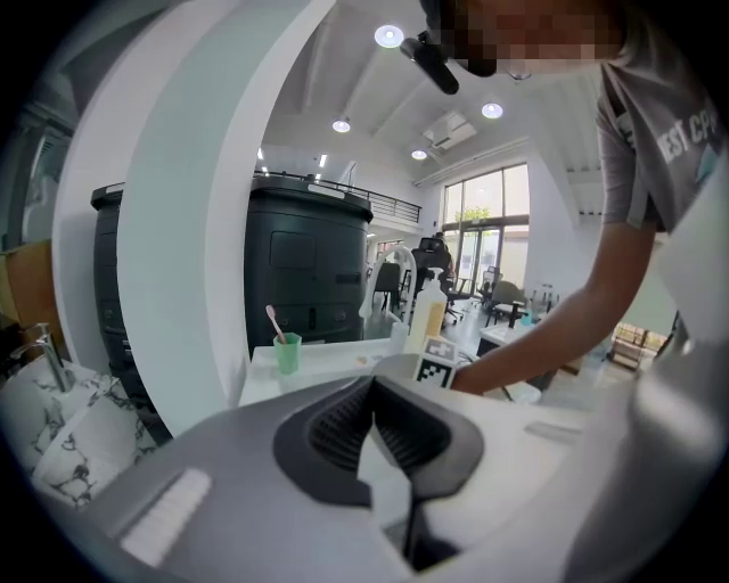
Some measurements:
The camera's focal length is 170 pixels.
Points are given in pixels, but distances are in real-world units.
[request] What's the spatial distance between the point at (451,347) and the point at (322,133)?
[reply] Roughly 6.65 meters
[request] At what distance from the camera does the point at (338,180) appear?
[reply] Roughly 5.48 meters
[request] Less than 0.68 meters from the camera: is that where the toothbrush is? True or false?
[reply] True
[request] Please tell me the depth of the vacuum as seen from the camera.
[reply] Not in frame
